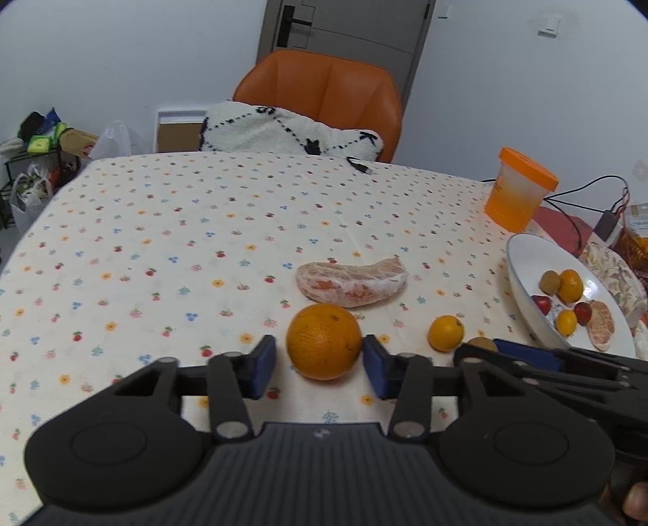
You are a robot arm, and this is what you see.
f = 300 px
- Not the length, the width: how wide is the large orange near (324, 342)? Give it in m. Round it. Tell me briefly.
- The large orange near (324, 342) has a width of 0.04 m.
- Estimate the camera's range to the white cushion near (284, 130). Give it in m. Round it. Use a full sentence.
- From the viewpoint of this photo, the white cushion near (284, 130) is 0.69 m away.
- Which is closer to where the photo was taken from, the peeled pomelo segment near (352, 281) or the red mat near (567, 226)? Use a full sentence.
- When the peeled pomelo segment near (352, 281) and the red mat near (567, 226) are compared by distance to the camera, the closer is the peeled pomelo segment.
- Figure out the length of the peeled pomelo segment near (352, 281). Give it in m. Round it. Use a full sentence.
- Lengthwise, the peeled pomelo segment near (352, 281) comes in at around 0.08 m.
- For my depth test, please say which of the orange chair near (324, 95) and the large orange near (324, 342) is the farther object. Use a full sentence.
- Of the orange chair near (324, 95) and the large orange near (324, 342), the more distant from the viewpoint is the orange chair.
